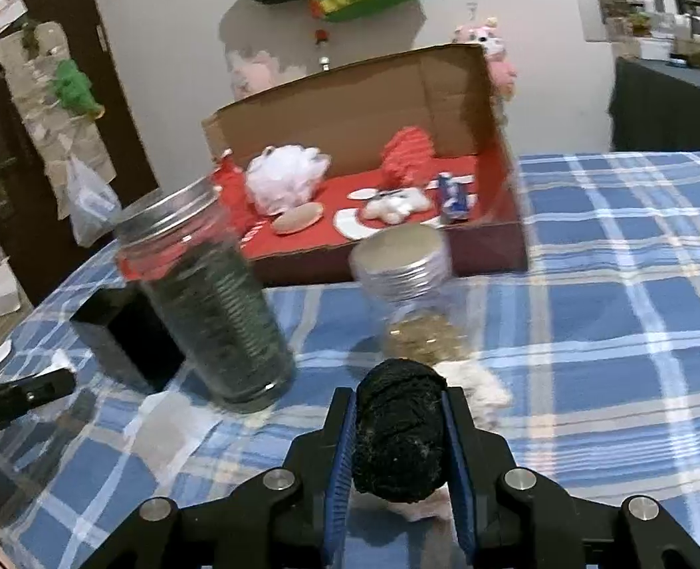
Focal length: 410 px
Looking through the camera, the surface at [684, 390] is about 0.14 metres away.
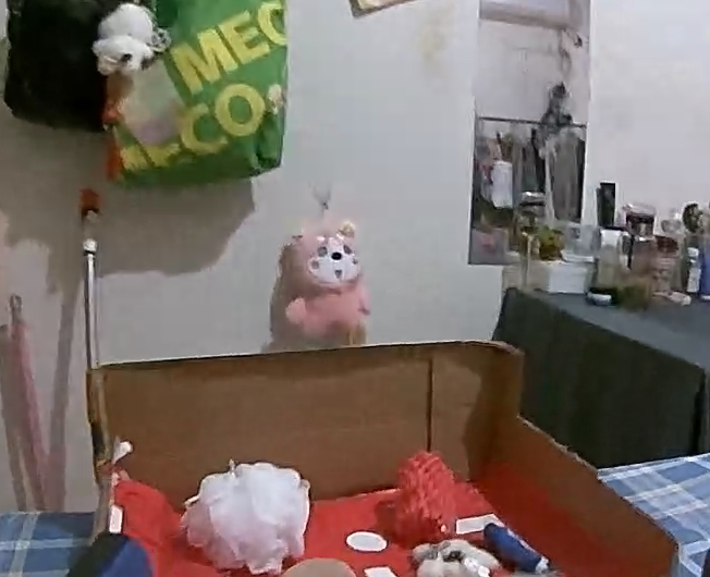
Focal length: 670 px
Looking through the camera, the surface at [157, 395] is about 0.52 metres away.
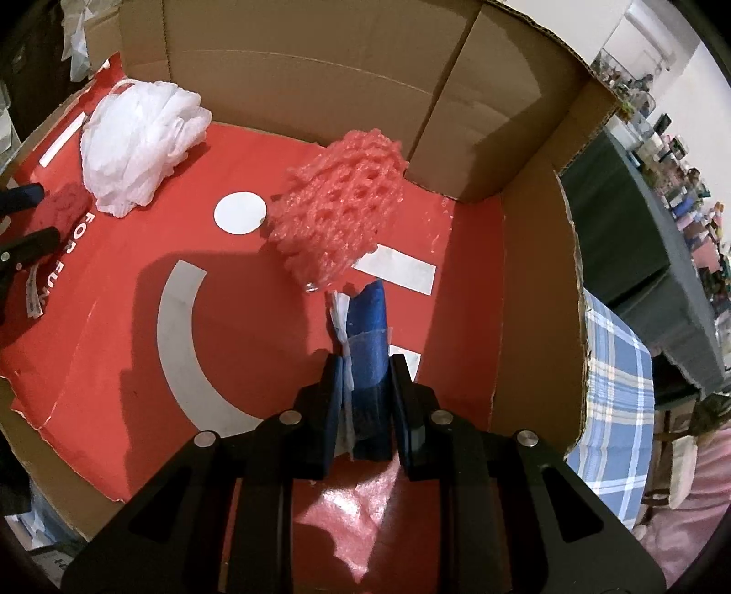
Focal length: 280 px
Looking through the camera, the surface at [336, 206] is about 0.11 metres away.
